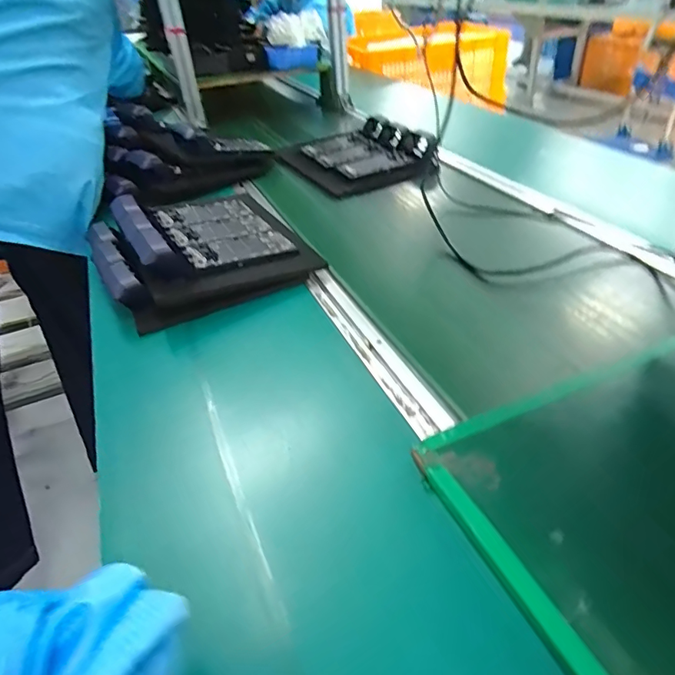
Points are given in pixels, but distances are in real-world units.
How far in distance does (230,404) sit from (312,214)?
57.9cm

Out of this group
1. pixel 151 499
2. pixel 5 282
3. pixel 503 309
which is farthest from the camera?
pixel 5 282

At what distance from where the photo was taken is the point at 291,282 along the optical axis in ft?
2.334

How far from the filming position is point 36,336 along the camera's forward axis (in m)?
1.732

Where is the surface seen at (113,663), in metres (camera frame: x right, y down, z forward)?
(-0.117, 0.169, 0.259)

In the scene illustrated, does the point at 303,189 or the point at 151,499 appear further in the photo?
the point at 303,189

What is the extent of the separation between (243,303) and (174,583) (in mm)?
532

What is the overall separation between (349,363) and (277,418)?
163 millimetres

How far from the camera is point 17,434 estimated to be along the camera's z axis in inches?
59.56

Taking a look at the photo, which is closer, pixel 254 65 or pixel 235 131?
pixel 235 131

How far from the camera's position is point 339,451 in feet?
2.909

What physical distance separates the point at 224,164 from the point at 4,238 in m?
0.456

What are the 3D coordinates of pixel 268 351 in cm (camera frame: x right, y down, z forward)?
(-10.9, 2.3, 78.8)

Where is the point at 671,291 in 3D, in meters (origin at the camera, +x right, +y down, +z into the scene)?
(0.472, -0.065, 0.704)

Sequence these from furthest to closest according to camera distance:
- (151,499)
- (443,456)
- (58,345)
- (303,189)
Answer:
(303,189), (58,345), (151,499), (443,456)

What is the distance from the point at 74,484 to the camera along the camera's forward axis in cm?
138.7

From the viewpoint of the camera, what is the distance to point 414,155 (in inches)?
44.09

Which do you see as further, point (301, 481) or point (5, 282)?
point (5, 282)

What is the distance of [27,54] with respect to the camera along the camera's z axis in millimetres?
729

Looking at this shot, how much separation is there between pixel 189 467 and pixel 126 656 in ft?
2.011

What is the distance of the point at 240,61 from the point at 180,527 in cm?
132.6

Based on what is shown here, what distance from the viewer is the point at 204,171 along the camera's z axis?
103.0 centimetres

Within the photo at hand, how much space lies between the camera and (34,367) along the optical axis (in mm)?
1613
